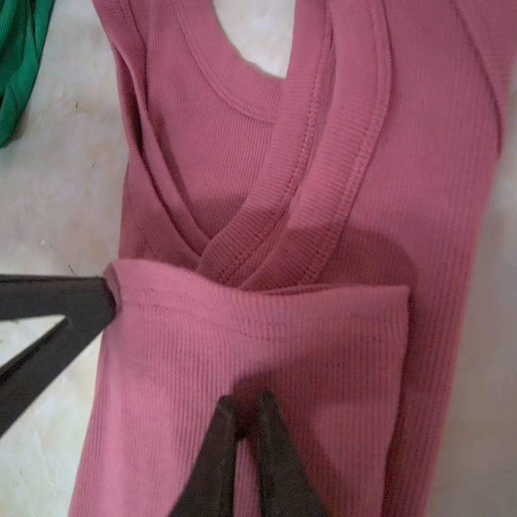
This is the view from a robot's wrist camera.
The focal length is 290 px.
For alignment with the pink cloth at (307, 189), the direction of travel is right.
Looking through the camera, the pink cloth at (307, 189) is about eleven centimetres away.
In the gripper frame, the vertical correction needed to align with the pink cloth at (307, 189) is six centimetres up.
